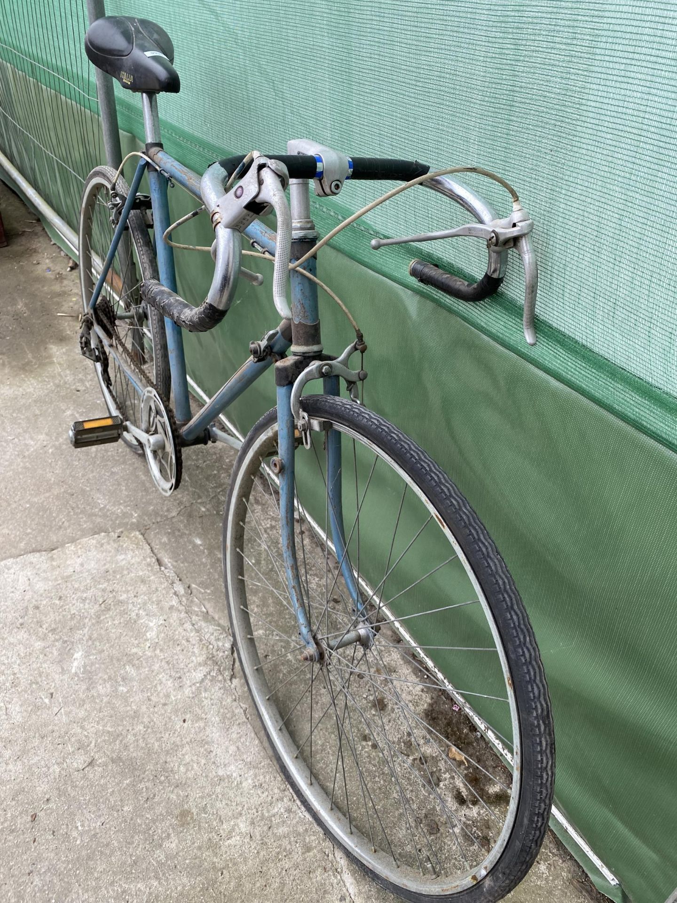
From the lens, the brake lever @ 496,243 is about one hundred nine centimetres away.
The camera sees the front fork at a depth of one hundred thirty-two centimetres.
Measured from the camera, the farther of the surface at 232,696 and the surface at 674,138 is the surface at 232,696.
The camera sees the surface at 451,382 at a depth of one hundred thirty-three centimetres.
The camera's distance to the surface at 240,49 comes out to one hundred fifty-eight centimetres.
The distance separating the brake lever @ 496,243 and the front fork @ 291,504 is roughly forty-four centimetres.
